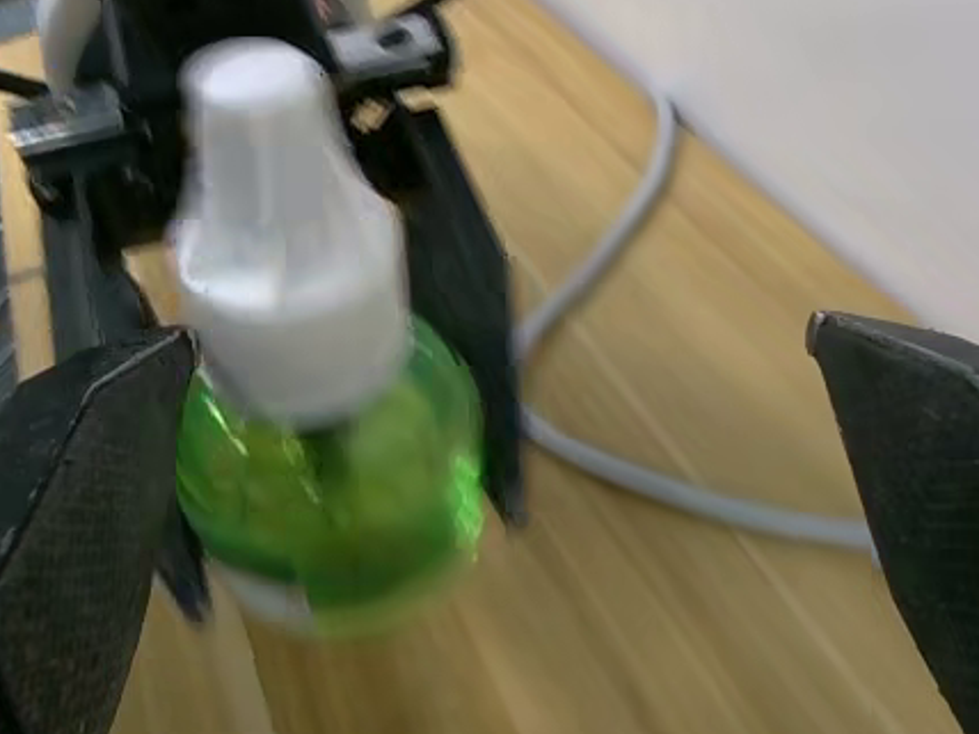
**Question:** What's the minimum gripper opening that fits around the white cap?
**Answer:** 2.8 centimetres

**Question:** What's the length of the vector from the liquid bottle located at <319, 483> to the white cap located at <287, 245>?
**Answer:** 3.9 centimetres

